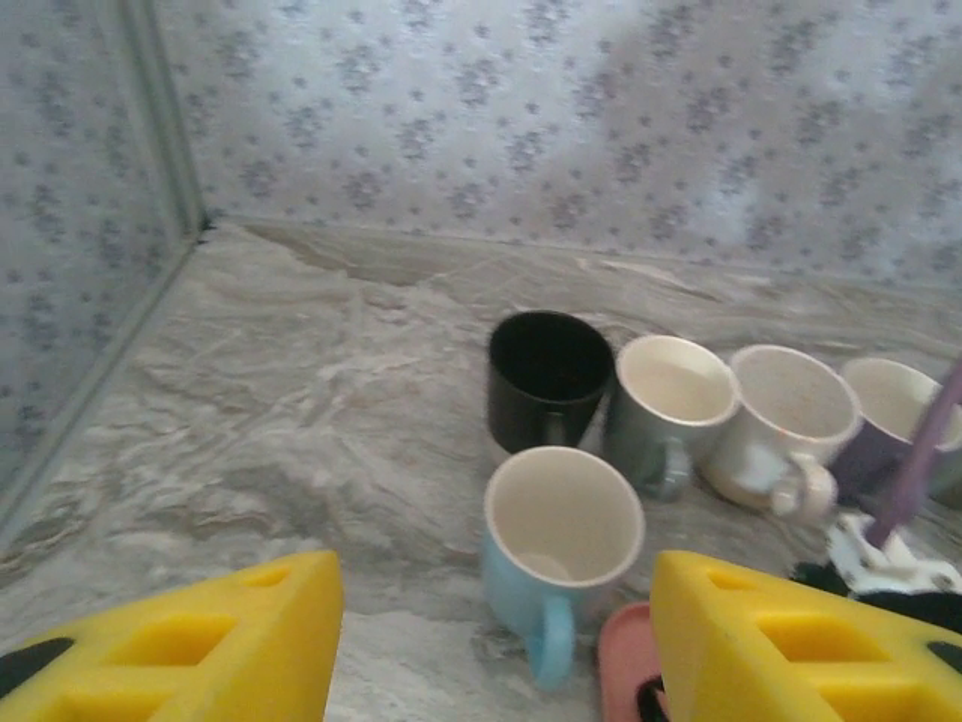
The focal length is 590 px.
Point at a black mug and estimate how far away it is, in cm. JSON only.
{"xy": [549, 360], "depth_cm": 42.4}
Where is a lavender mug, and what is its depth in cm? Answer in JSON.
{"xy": [893, 391], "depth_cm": 44.9}
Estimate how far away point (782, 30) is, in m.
0.538
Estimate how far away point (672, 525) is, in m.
0.426
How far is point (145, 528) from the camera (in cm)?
38.4
